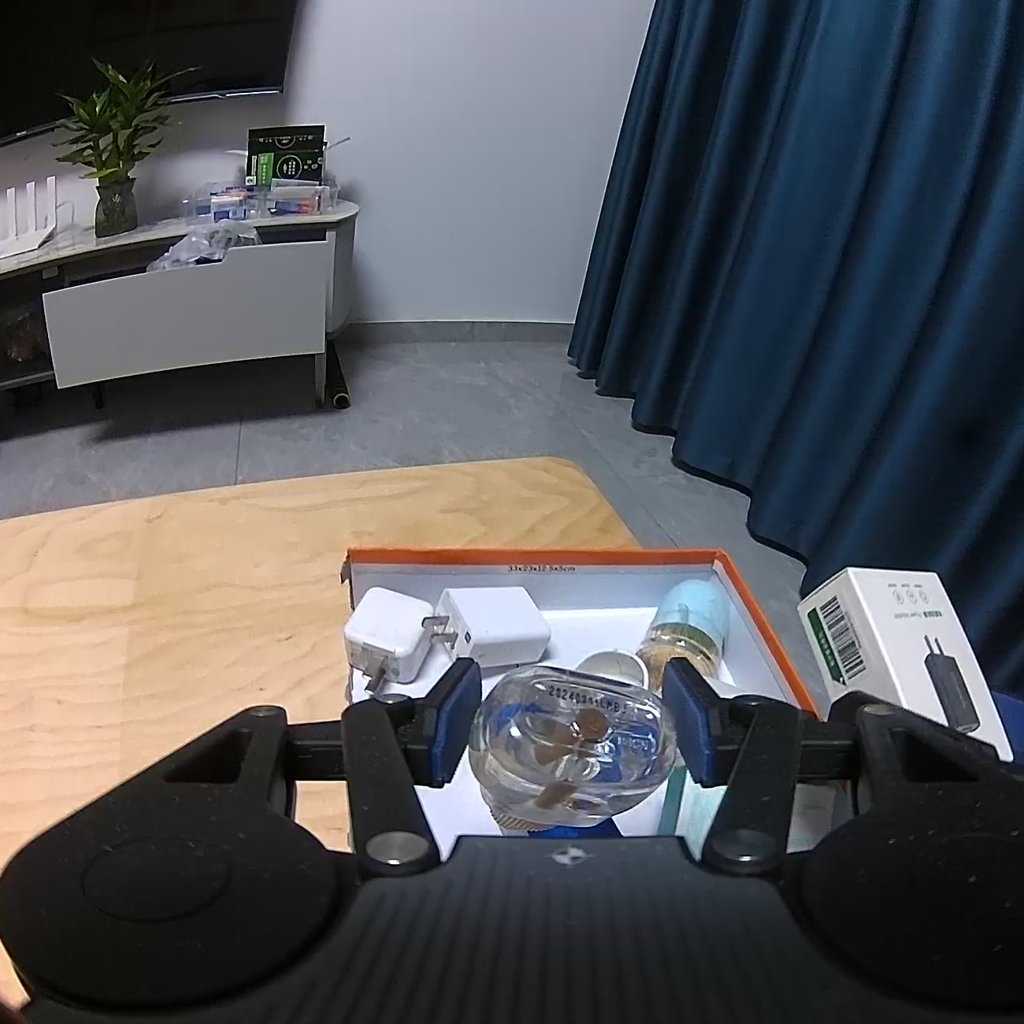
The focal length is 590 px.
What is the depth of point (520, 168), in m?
1.409
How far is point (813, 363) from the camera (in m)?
1.029
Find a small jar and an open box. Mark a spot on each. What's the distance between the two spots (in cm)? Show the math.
Small jar: at (685, 631), depth ≈ 31.1 cm
Open box: at (758, 627), depth ≈ 33.2 cm
Offset in the image plane ≈ 4.9 cm
Depth offset = 33.2 − 31.1 = 2.1 cm
Straight-line distance = √(offset in the image plane² + depth offset²) = √(4.9² + 2.1²) = 5.3 cm
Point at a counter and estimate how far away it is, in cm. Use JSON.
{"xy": [143, 599], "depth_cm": 30.5}
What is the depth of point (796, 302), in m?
1.061
